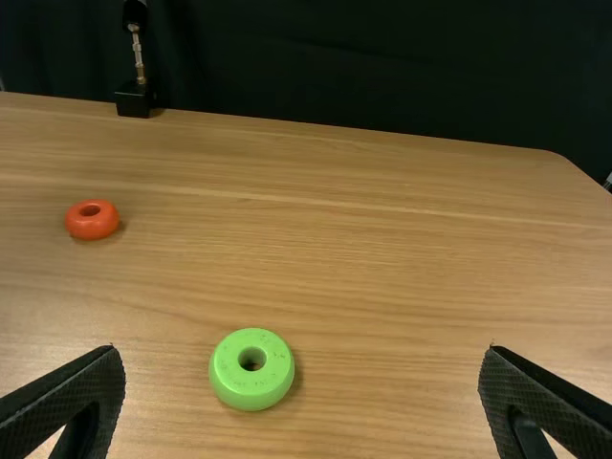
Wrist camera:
Q: depth from camera for the point at (x=482, y=163)
Use cm. No need to be exact. Leave out the unit.
A: 56
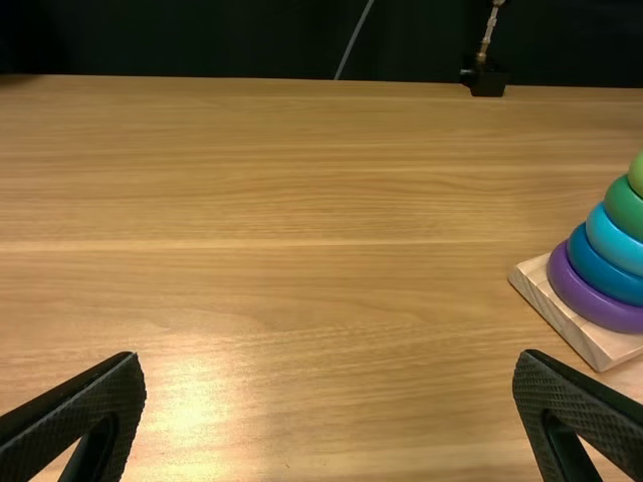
Q: depth from camera for the point at (x=29, y=374)
Use cm. No need to be exact. Leave out the unit.
A: 22
